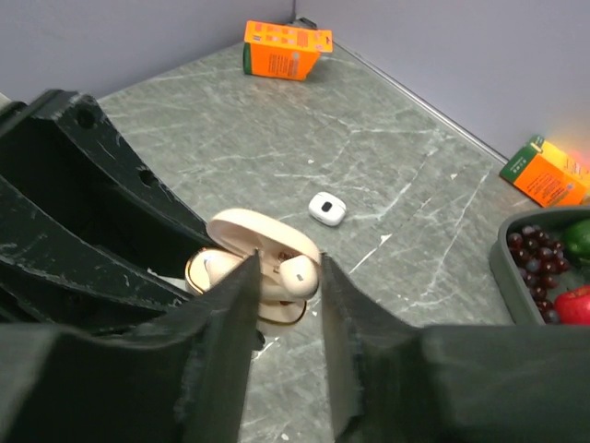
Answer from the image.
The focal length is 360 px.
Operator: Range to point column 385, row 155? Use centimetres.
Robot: 63.8 centimetres.
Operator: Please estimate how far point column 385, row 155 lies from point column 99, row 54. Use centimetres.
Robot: 51.7 centimetres.
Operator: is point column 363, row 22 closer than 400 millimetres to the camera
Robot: No.
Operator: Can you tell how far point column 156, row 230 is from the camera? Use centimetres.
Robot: 16.2 centimetres.
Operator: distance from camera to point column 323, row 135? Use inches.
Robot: 25.4 inches.
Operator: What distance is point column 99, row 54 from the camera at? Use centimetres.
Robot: 60.4 centimetres.
